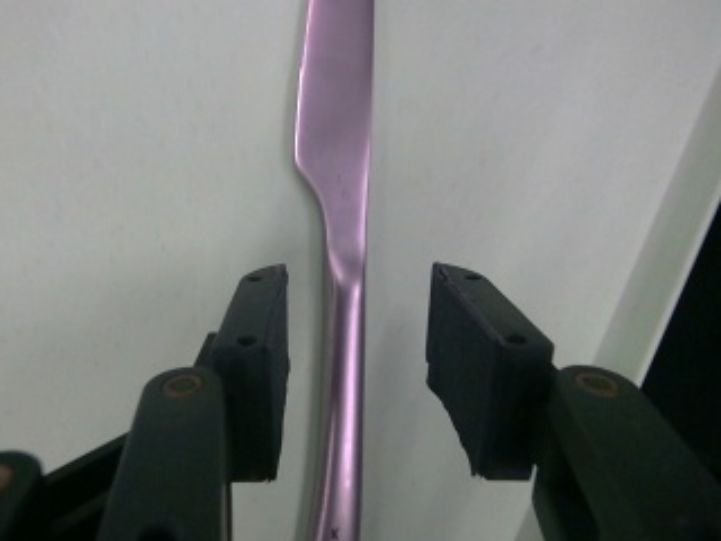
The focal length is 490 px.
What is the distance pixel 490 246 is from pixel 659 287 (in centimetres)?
6.0

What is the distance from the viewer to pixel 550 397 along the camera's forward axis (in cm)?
7.2

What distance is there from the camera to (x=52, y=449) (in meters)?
0.120

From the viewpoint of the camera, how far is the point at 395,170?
15.0cm

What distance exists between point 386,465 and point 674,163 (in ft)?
0.483

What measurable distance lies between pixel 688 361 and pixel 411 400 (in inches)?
5.05

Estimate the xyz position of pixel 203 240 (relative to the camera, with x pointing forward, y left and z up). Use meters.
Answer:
(0.131, 0.043, 0.008)

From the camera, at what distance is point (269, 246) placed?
13.7 cm

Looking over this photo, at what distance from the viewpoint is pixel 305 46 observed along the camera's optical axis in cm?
13.8

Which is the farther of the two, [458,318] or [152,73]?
[152,73]

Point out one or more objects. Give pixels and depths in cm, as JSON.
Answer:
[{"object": "green tray", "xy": [68, 170], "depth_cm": 11.8}, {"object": "knife", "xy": [345, 226], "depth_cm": 14.2}]

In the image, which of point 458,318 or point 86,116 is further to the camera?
point 86,116

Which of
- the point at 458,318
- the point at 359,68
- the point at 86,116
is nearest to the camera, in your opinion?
the point at 458,318

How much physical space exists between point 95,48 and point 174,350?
8.2 cm

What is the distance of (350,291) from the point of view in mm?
142

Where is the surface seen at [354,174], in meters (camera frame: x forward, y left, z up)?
(0.142, 0.002, 0.028)

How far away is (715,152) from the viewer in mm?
176

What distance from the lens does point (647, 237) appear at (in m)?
0.180
